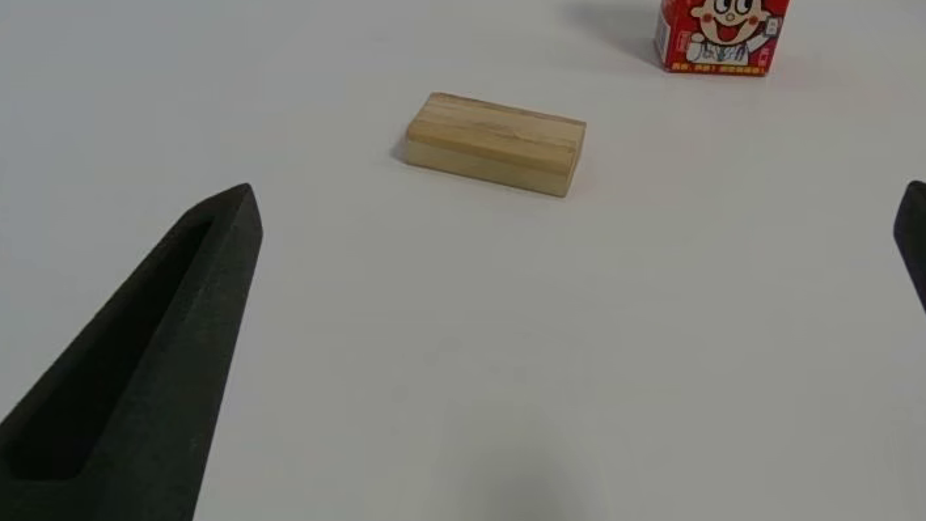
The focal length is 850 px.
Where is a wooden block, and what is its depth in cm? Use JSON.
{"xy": [481, 140], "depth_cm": 30.1}
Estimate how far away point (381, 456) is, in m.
0.22
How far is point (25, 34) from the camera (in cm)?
36.6
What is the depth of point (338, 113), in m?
0.34
